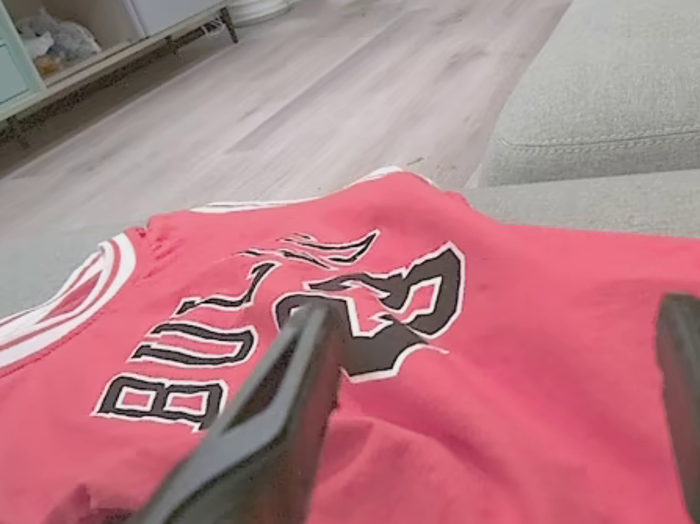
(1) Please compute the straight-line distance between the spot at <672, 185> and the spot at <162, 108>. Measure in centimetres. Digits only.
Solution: 228
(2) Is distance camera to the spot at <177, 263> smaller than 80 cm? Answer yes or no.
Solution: yes
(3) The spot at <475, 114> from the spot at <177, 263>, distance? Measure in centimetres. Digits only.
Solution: 127
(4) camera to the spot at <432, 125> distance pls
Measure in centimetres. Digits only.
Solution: 162
